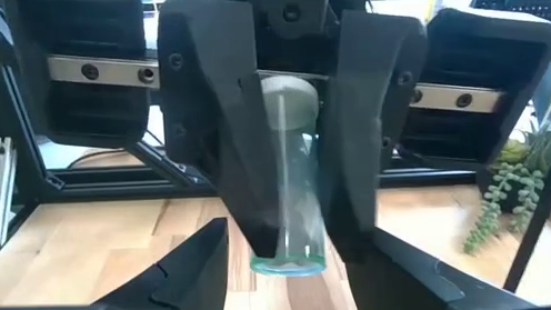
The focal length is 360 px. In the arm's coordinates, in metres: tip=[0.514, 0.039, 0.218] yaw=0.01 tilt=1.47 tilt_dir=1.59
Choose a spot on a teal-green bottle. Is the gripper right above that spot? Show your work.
Teal-green bottle: pixel (291, 180)
Going straight down, the gripper lands at: (291, 230)
Offset right in the image ≈ 0.000 m
Offset up in the image ≈ 0.002 m
Image right, in the arm's axes = (cos(yaw), sin(yaw)) = (cos(0.01), sin(0.01)) = (1.000, 0.010)
Image up, in the arm's axes = (-sin(yaw), cos(yaw)) = (-0.010, 1.000)
Move = offset right × image right + offset up × image up = 0.000 × (1.000, 0.010) + 0.002 × (-0.010, 1.000) = (0.000, 0.002) m
Target = tip + move = (0.514, 0.039) + (0.000, 0.002) = (0.514, 0.041) m
Distance to move = √(0.000² + 0.002²) = 0.002 m
Lined up (within 0.02 m)? 0.002 < 0.02, so yes
